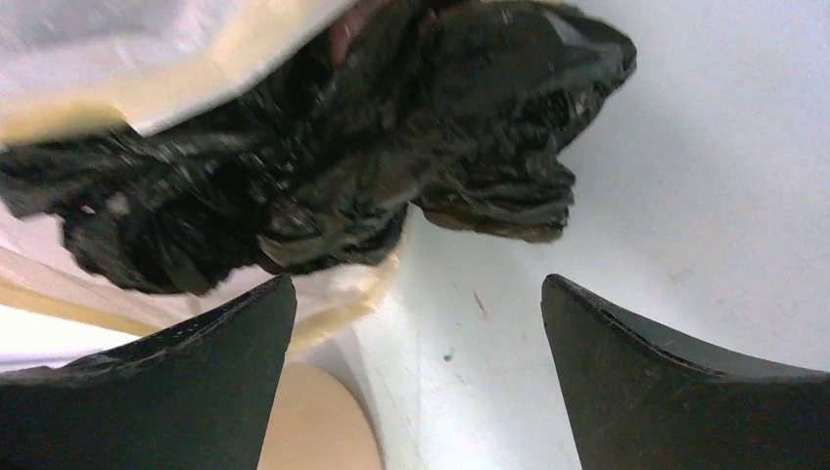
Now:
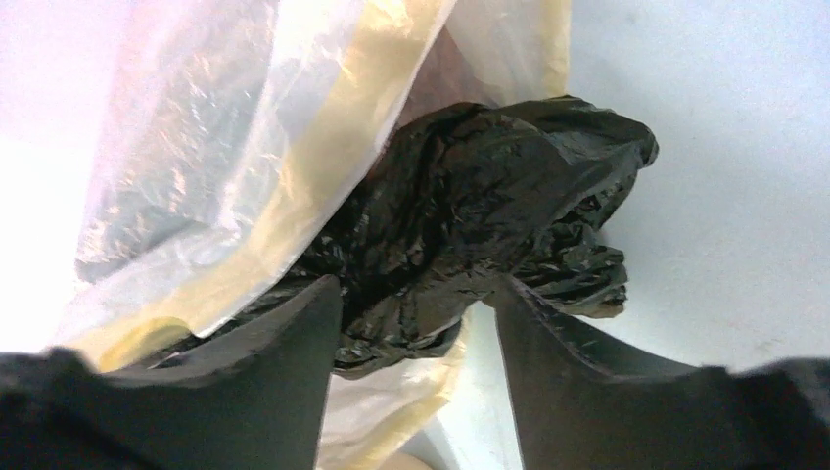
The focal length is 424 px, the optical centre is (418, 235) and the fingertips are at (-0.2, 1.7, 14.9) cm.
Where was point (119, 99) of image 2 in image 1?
out of view
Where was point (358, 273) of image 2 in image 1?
[314, 143]
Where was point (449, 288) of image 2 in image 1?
[421, 148]
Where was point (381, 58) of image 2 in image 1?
out of view
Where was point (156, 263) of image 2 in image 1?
[88, 53]
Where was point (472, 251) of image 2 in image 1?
[453, 107]
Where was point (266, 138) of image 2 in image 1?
out of view
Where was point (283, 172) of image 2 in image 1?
out of view
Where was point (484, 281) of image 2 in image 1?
[460, 143]
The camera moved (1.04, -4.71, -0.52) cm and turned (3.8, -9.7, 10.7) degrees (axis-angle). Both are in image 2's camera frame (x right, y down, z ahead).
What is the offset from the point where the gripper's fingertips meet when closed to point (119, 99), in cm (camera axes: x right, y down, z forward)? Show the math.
Match in image 1: out of view, so can't triangulate
Depth: about 21.3 cm
Right of the camera: about -15.2 cm
Down from the camera: about -6.9 cm
From the fingertips = (right, down, depth) - fingertips = (-15.2, -6.9, 21.3) - (-0.2, 1.7, 14.9) = (-15.0, -8.6, 6.4) cm
Is that point where the fingertips would close? no
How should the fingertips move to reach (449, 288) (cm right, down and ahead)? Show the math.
Match in image 1: (421, 148)
Lens distortion: small
With the camera's turn undone = (421, 148) rotated by (-3.8, 9.7, -10.7) degrees = (479, 170)
Shift in y = 170 - 288 = -118 px
Pixels from centre = 170 - 235 = -65 px
Depth = (focal length * move down - pixels from centre * move ahead) / shift = (424 * (-4.71) - (-65) * (-0.52)) / (-118) = (-1997.04 - 33.8) / (-118) = -2030.84 / (-118) = 17.2 cm
Right of the camera = (x - centre x) * depth / focal length = (449 - 418) * 17.2 / 424 = 1.3 cm
Down from the camera = (y - centre y) * depth / focal length = (288 - 235) * 17.2 / 424 = 2.1 cm
From the fingertips = (right, down, depth) - fingertips = (1.3, 2.1, 17.2) - (-0.2, 1.7, 14.9) = (1.5, 0.4, 2.3) cm
Is that point where the fingertips would close? no
